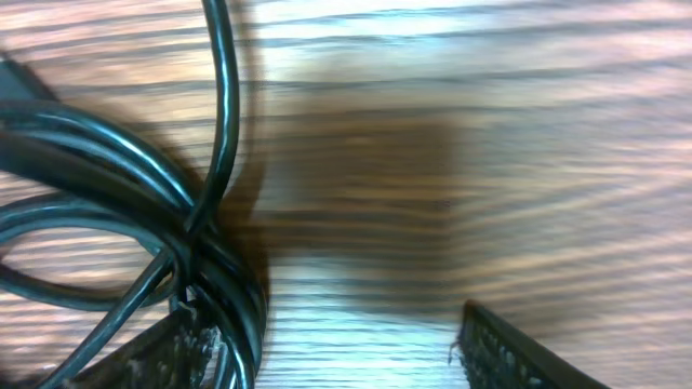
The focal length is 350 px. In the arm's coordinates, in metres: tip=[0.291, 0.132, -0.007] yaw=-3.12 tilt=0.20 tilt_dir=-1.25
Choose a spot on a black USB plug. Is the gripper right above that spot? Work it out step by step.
Black USB plug: pixel (23, 86)
Spot straight below the gripper: (343, 309)
Offset right in the image ≈ -0.081 m
Offset up in the image ≈ 0.061 m
Image right, in the arm's axes = (cos(yaw), sin(yaw)) = (cos(-3.12), sin(-3.12)) = (-1.000, -0.022)
Image up, in the arm's axes = (-sin(yaw), cos(yaw)) = (0.022, -1.000)
Move = offset right × image right + offset up × image up = -0.081 × (-1.000, -0.022) + 0.061 × (0.022, -1.000) = (0.082, -0.059) m
New position = tip + move = (0.291, 0.132) + (0.082, -0.059) = (0.373, 0.073) m
Length of the move = √(0.082² + (-0.059)²) = 0.101 m
Lined up (within 0.02 m)? 0.101 ≥ 0.02, so no
